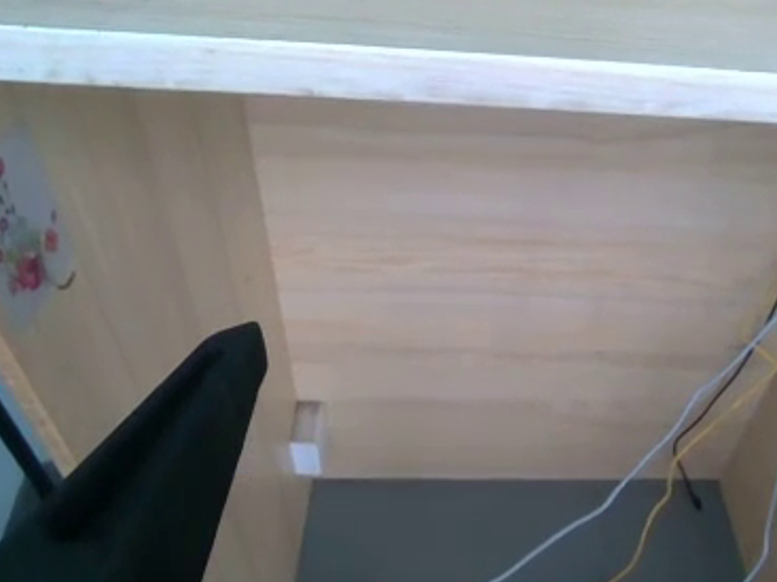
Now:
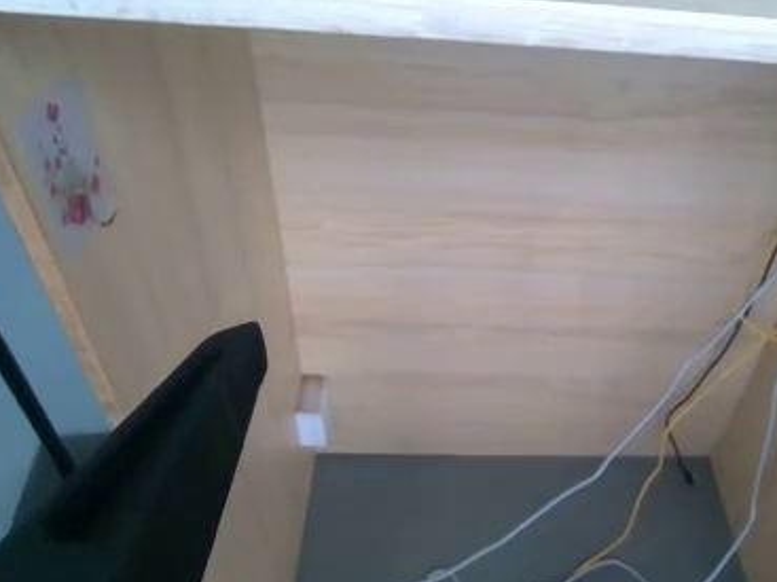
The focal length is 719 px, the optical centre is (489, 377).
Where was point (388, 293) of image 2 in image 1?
[385, 319]
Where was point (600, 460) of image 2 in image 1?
[607, 486]
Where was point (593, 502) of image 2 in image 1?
[599, 530]
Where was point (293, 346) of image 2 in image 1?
[287, 371]
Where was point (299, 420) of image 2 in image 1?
[293, 448]
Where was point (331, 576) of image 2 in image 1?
out of view
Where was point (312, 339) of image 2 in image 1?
[307, 365]
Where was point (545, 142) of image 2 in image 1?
[548, 165]
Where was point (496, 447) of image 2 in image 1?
[498, 472]
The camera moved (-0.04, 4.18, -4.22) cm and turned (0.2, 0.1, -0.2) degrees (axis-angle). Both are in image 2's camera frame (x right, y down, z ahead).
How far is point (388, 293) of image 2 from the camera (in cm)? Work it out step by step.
Match in image 1: (385, 319)
Lens distortion: small
With the camera's turn undone = (385, 319) rotated by (-0.2, -0.1, 0.2) degrees = (384, 321)
Disparity in y = 321 − 293 = 28 px
Pixels from centre = 321 − 377 = -56 px
Depth = (focal length × move down − pixels from centre × move ahead) ÷ disparity = (719 × 4.18 − (-56) × (-4.22)) ÷ 28 = (3005.42 − 236.32) ÷ 28 = 2769.1 ÷ 28 = 98.9 cm
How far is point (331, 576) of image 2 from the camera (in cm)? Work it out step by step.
Match in image 1: out of view, so can't triangulate
Depth by eye ≈ 110.0 cm
